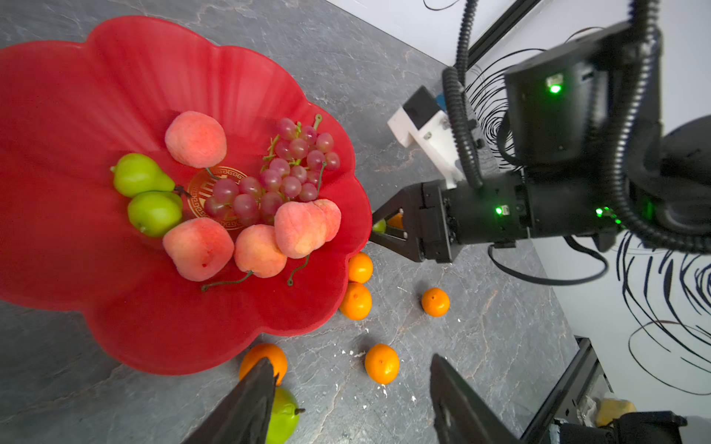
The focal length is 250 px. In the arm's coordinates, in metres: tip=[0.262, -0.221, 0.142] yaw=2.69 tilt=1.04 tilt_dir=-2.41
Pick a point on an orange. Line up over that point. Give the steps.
Orange: pixel (381, 356)
Going straight down, the gripper lands at: (255, 363)
Gap right in the picture ≈ 0.105 m
Gap up in the picture ≈ 0.004 m
Picture right, in the arm's axes = (cos(yaw), sin(yaw)) = (cos(2.69), sin(2.69)) = (-0.900, 0.436)
Picture up, in the arm's axes = (-sin(yaw), cos(yaw)) = (-0.436, -0.900)
Move = gap right × picture right + gap up × picture up = 0.105 × (-0.900, 0.436) + 0.004 × (-0.436, -0.900) = (-0.096, 0.042) m
Target = tip + move = (0.262, -0.221) + (-0.096, 0.042) = (0.166, -0.179) m
Length of the move = √((-0.096)² + 0.042²) = 0.105 m
Lined up already (within 0.02 m)? 0.105 ≥ 0.02, so no
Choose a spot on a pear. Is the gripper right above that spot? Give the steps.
Pear: pixel (139, 176)
Going straight down, the gripper lands at: (255, 363)
Gap right in the picture ≈ -0.103 m
Gap up in the picture ≈ 0.110 m
Picture right, in the arm's axes = (cos(yaw), sin(yaw)) = (cos(2.69), sin(2.69)) = (-0.900, 0.436)
Picture up, in the arm's axes = (-sin(yaw), cos(yaw)) = (-0.436, -0.900)
Move = gap right × picture right + gap up × picture up = -0.103 × (-0.900, 0.436) + 0.110 × (-0.436, -0.900) = (0.045, -0.144) m
Target = tip + move = (0.262, -0.221) + (0.045, -0.144) = (0.307, -0.365) m
Length of the move = √(0.045² + (-0.144)²) = 0.151 m
Lined up (within 0.02 m)? 0.151 ≥ 0.02, so no
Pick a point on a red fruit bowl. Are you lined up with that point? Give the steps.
Red fruit bowl: pixel (92, 99)
Going straight down, the gripper lands at: (255, 363)
Gap right in the picture ≈ -0.142 m
Gap up in the picture ≈ 0.155 m
Picture right, in the arm's axes = (cos(yaw), sin(yaw)) = (cos(2.69), sin(2.69)) = (-0.900, 0.436)
Picture up, in the arm's axes = (-sin(yaw), cos(yaw)) = (-0.436, -0.900)
Move = gap right × picture right + gap up × picture up = -0.142 × (-0.900, 0.436) + 0.155 × (-0.436, -0.900) = (0.060, -0.201) m
Target = tip + move = (0.262, -0.221) + (0.060, -0.201) = (0.322, -0.422) m
Length of the move = √(0.060² + (-0.201)²) = 0.210 m
Lined up (within 0.02 m)? 0.210 ≥ 0.02, so no
